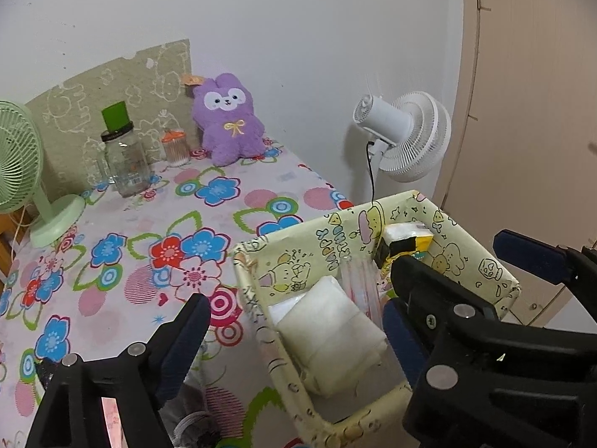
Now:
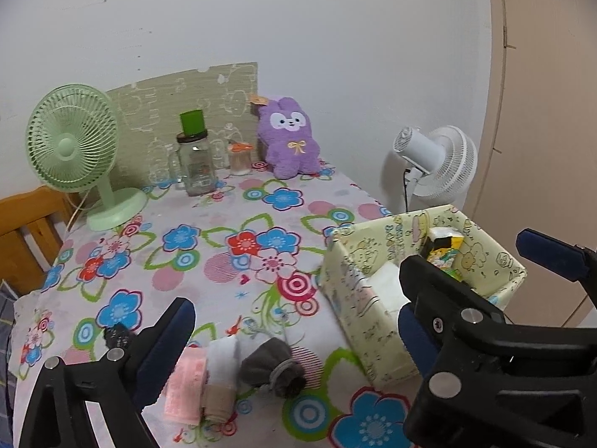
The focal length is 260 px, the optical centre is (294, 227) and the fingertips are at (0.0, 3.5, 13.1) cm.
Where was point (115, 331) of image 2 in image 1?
[44, 366]
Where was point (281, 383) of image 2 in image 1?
[186, 441]
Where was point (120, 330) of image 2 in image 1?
[47, 364]
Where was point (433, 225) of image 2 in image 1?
[391, 220]
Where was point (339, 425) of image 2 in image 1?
out of view
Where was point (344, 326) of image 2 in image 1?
[270, 361]
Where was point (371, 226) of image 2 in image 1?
[293, 233]
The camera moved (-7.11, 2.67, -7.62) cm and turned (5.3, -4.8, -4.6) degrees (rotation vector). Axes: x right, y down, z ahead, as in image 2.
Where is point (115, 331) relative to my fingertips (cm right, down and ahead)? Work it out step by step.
In image 1: (44, 366)
Lens distortion: too large to triangulate
Depth ~ 23.4 cm
Right of the camera ~ -21.1 cm
Down from the camera ~ 12.2 cm
From the fingertips = (right, down, depth) - fingertips = (-21.1, 12.2, 23.4) - (0.0, 3.5, 13.1) = (-21.1, 8.7, 10.3) cm
Would closing now pinch that exact spot? no
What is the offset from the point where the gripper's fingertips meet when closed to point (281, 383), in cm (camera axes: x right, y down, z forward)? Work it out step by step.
In image 1: (186, 441)
Lens distortion: too large to triangulate
Depth ~ 19.9 cm
Right of the camera ~ -1.2 cm
Down from the camera ~ 13.7 cm
From the fingertips = (right, down, depth) - fingertips = (-1.2, 13.7, 19.9) - (0.0, 3.5, 13.1) = (-1.2, 10.2, 6.8) cm
Would closing now pinch that exact spot? no
